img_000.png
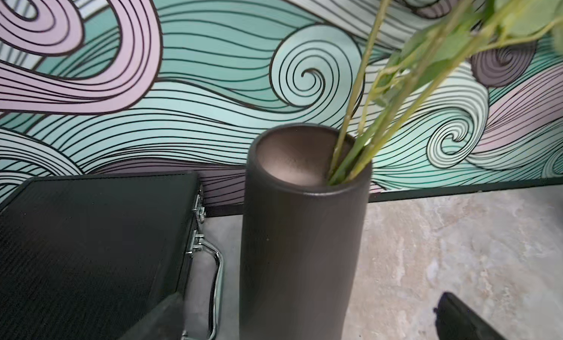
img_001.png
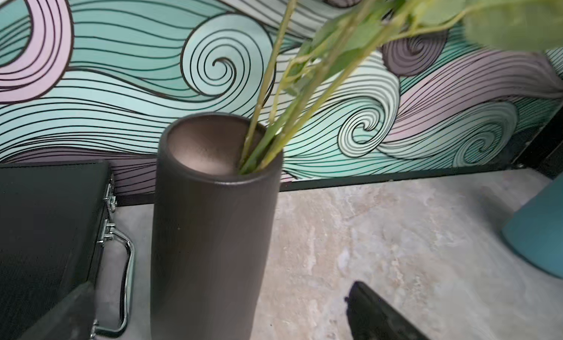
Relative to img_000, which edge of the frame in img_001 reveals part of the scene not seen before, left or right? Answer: Right.
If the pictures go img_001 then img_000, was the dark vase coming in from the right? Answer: No.
